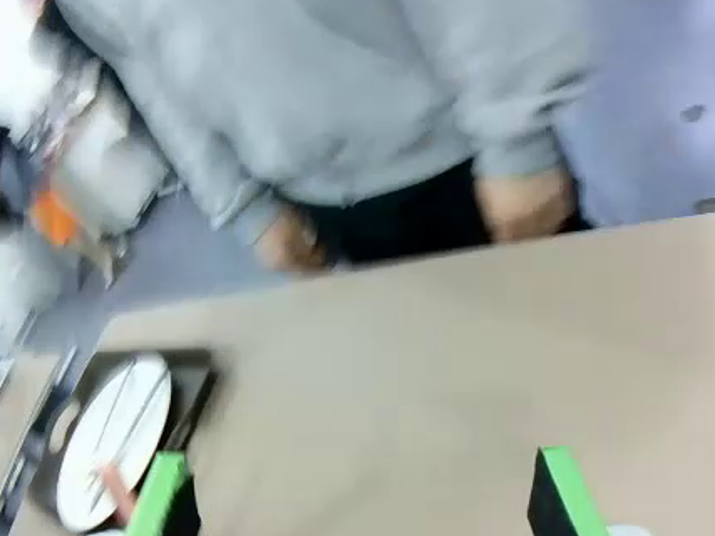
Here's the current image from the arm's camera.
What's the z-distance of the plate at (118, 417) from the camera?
I'd say 797 millimeters.

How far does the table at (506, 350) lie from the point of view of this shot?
Roughly 490 millimeters from the viewpoint.

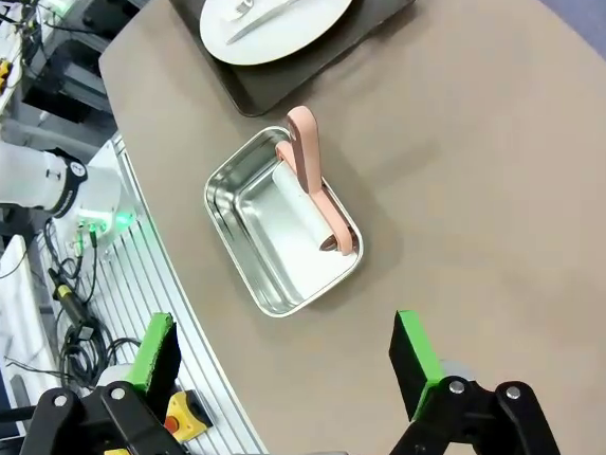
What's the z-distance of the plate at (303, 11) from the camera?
I'd say 459 millimeters.

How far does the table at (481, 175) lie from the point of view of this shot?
Roughly 358 millimeters from the viewpoint.

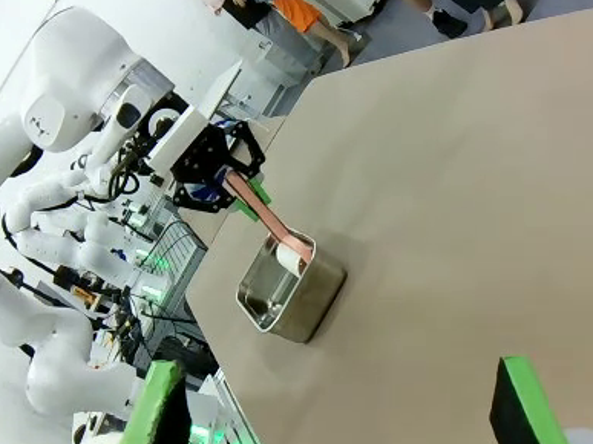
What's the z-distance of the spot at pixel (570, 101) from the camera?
I'd say 468 millimeters.

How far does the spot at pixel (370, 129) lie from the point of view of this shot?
Roughly 840 millimeters from the viewpoint.

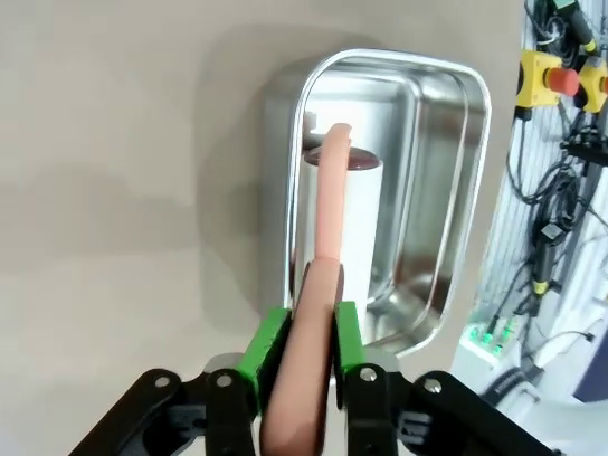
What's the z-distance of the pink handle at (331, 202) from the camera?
I'd say 171 millimeters.

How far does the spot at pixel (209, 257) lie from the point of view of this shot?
Roughly 225 millimeters from the viewpoint.

